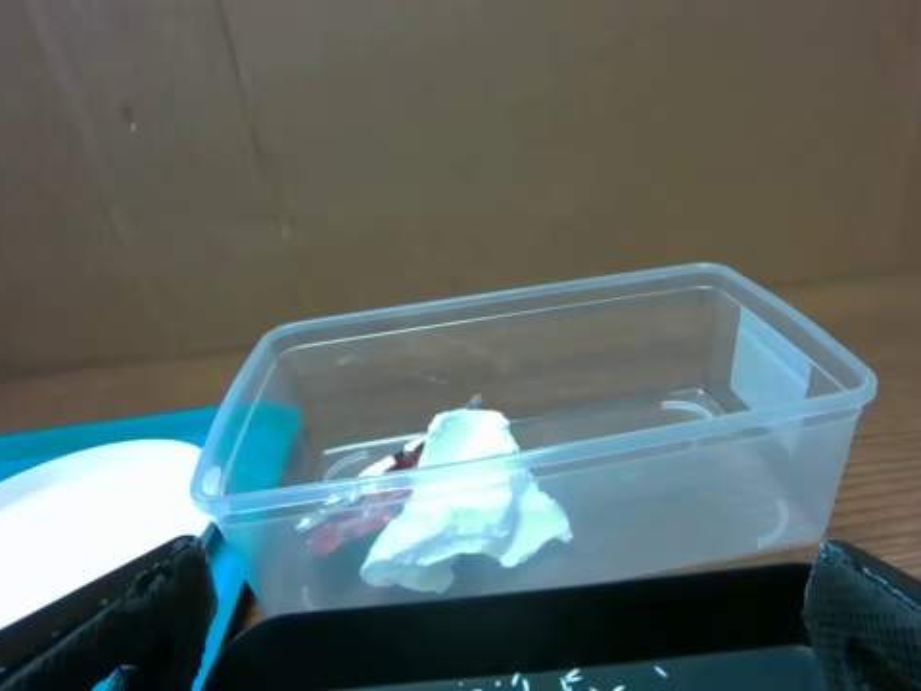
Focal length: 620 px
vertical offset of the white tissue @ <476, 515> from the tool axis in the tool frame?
Down by 4.7 inches
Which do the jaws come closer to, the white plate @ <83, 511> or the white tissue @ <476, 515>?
The white tissue
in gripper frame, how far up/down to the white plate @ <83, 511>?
Down by 7.6 inches
